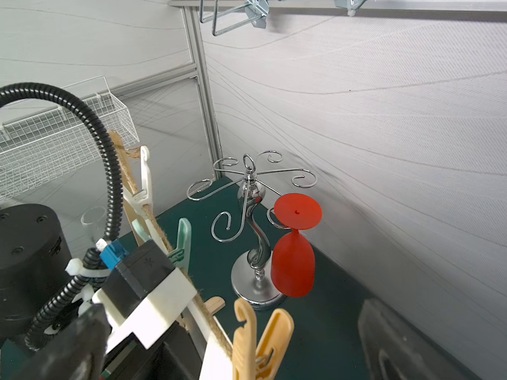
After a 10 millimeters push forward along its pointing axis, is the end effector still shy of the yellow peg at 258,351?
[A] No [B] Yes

[B]

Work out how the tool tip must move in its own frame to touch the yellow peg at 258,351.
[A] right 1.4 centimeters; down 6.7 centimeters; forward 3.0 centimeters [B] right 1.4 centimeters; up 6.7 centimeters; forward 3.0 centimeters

[A]

